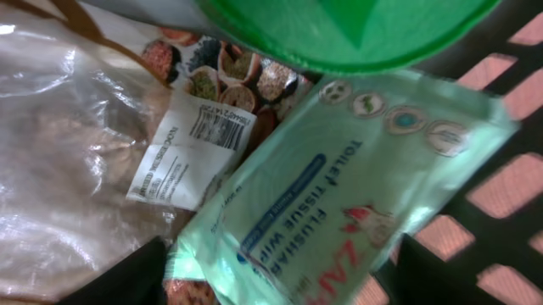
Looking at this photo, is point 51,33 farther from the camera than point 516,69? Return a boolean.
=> False
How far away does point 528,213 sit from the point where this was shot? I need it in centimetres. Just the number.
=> 8.7
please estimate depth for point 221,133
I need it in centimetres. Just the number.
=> 11.0
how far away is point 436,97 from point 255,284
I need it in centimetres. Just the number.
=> 9.1
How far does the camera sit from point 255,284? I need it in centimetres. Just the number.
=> 9.2
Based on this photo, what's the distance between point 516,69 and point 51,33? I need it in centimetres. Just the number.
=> 18.0
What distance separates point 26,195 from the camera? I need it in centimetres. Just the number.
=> 9.9
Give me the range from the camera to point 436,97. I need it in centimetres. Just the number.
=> 9.8
